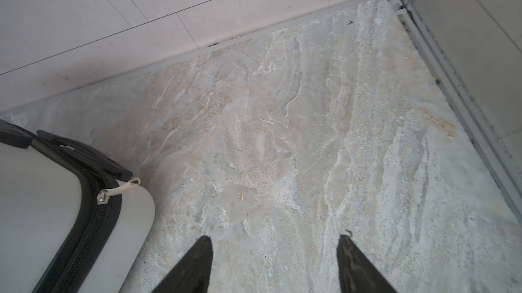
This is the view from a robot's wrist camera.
The off-center distance of the black zipper located at column 88, row 234 from the gripper centerline is 192 millimeters left.
